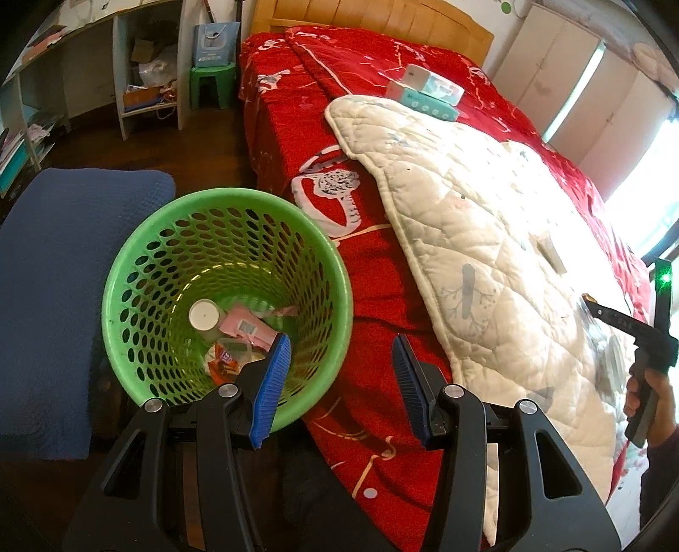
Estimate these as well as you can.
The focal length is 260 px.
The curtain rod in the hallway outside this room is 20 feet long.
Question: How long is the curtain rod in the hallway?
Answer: The curtain rod in the hallway is 20 feet long.

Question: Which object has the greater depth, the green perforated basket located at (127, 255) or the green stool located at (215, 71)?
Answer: The green stool

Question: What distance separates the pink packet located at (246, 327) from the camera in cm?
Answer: Around 40.3 cm

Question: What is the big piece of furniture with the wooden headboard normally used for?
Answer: Sleeping or resting on.

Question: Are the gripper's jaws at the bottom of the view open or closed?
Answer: The gripper is open, with a wide gap between its two jaws.

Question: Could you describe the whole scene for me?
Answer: This is a bedroom with a bed covered in a red patterned sheet and a pale quilted pad, with a green perforated basket holding a few small items beside it. Shelves and a green stool stand in the background, and pale cabinets line the far right side. An open black gripper is in the foreground, and a hand at the right edge holds another black device.

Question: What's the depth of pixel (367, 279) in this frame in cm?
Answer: Around 27.2 cm

